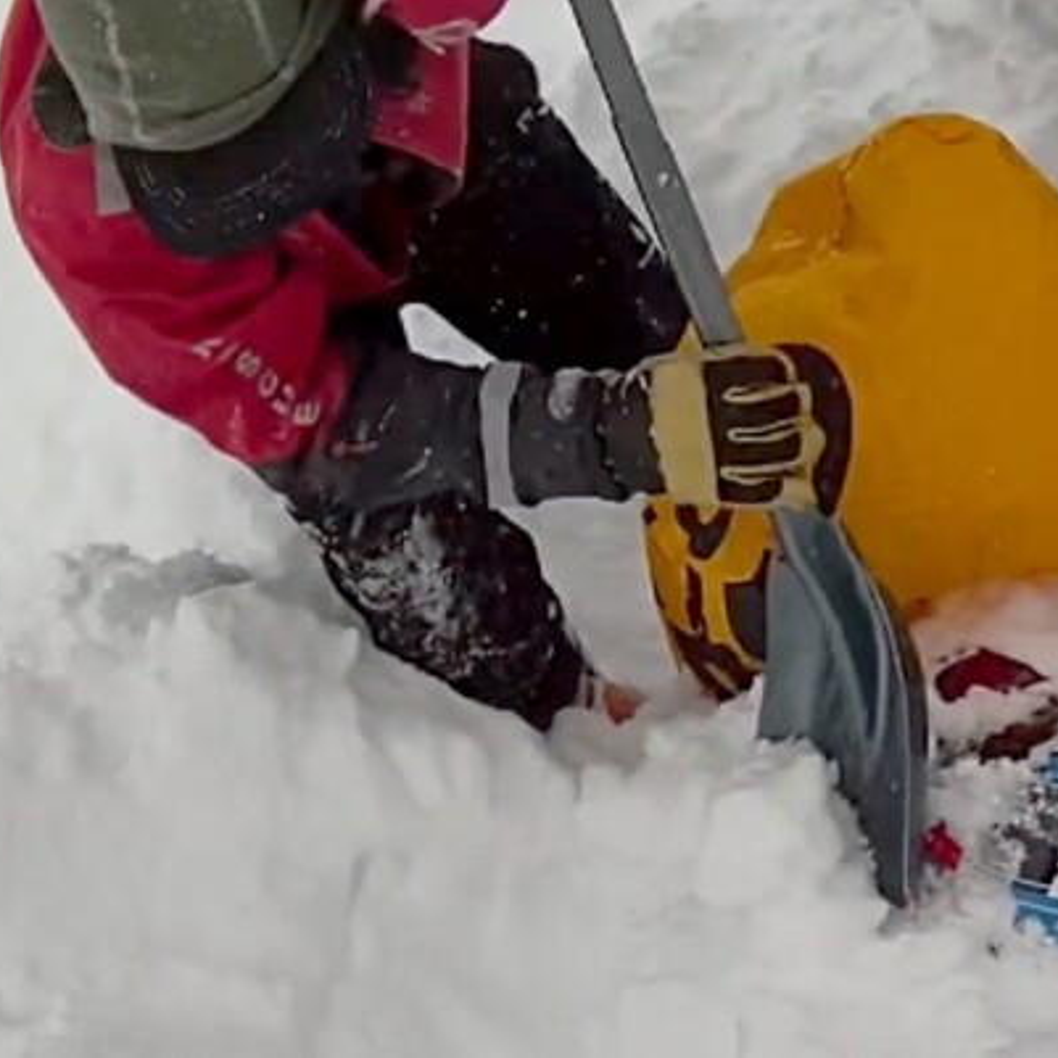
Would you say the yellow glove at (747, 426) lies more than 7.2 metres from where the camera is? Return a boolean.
false

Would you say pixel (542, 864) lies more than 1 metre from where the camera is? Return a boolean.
true

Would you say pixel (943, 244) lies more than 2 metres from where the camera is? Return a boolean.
true

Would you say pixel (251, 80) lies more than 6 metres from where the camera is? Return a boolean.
false

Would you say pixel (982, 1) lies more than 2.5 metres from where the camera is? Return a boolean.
true

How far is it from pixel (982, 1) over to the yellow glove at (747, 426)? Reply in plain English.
~1.48 metres

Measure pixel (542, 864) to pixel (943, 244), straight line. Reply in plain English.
It's about 0.84 metres.

